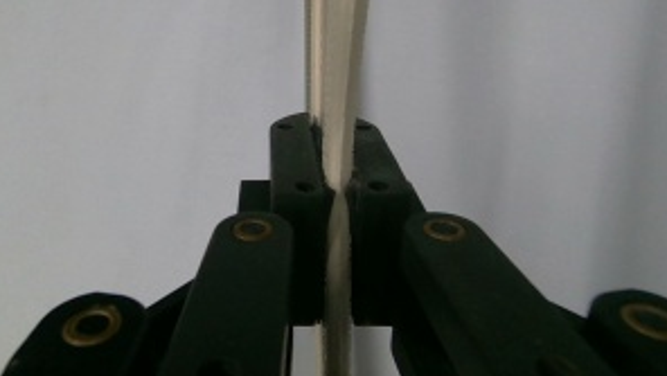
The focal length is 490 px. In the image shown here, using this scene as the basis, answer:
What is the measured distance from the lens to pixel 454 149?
0.17m

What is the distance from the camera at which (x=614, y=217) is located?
147 millimetres

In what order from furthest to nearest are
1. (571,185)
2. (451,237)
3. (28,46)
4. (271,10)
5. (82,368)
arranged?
(28,46) → (271,10) → (571,185) → (451,237) → (82,368)

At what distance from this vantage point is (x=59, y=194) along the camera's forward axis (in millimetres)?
232

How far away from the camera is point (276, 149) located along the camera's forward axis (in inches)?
3.93

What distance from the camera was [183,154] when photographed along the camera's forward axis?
0.21 m

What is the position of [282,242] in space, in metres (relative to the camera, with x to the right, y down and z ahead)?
(-0.008, 0.008, 0.075)

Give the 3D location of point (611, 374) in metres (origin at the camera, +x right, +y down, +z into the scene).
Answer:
(0.029, 0.020, 0.055)

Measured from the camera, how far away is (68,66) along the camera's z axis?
0.25 meters

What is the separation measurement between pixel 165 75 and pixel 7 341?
15.0 cm

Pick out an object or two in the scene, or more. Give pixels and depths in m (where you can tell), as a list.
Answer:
- white sheet (93, 113): 0.233 m
- sticks (332, 57)

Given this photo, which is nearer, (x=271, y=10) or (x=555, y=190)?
(x=555, y=190)

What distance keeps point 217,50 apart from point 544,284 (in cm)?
15.6

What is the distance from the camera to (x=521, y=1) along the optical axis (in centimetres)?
16.7

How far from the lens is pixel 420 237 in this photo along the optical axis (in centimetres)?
7.8

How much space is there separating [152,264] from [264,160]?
0.07m

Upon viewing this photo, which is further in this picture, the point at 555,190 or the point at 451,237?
the point at 555,190

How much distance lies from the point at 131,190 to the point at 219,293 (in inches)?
6.70
